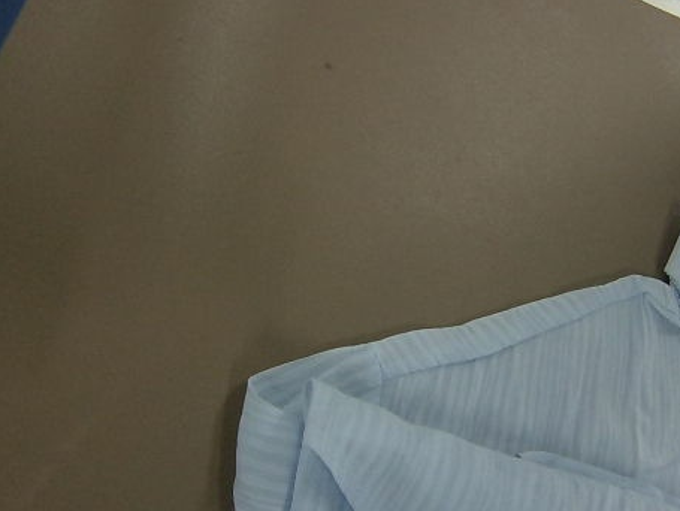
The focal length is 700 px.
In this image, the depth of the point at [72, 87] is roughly 26 cm.
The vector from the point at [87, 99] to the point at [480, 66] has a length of 17 cm.
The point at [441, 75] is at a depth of 31 cm.
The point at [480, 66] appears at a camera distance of 32 cm.
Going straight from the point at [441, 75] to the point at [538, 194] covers 7 cm.
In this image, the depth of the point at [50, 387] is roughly 24 cm.
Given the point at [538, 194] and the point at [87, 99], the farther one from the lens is the point at [538, 194].
